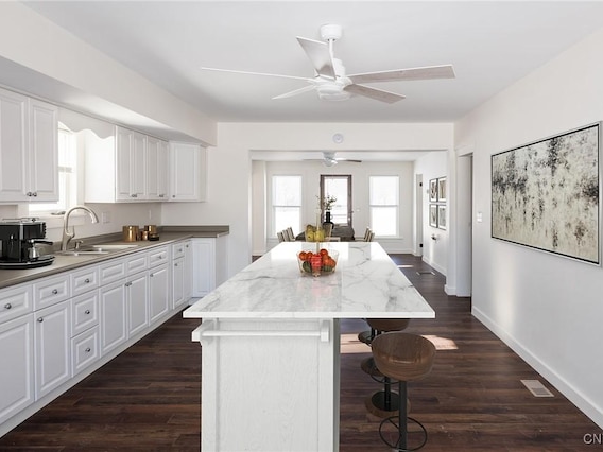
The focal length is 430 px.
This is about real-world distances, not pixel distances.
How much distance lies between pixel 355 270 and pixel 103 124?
2.75 metres

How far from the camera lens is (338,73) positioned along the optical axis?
8.87ft

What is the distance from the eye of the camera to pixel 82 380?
3.25 meters

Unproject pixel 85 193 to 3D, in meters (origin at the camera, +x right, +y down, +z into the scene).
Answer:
(-2.16, -0.32, 4.23)

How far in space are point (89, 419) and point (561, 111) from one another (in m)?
3.91

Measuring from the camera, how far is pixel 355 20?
2.67 meters

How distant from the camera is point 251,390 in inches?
77.5

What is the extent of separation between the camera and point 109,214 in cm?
478

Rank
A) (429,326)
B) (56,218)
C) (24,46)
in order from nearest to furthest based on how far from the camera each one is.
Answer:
(24,46) → (56,218) → (429,326)

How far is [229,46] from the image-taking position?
308 centimetres

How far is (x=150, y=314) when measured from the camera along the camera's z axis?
4.31m

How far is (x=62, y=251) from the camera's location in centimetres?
371

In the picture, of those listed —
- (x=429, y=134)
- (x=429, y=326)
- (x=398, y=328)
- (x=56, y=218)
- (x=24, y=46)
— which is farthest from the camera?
(x=429, y=134)

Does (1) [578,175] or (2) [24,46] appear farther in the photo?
(1) [578,175]

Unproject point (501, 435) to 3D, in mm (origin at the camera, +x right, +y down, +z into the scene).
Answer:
(1175, 1234, 2580)

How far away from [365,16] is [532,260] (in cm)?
246

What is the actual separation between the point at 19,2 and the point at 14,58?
334mm

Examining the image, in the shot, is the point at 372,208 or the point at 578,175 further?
the point at 372,208

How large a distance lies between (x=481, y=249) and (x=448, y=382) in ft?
7.09

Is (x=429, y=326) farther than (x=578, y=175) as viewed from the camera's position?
Yes

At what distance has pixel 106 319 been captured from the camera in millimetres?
3472

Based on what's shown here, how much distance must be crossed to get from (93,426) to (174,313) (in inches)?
102

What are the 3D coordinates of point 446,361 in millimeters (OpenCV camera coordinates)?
(1239, 1160, 3739)
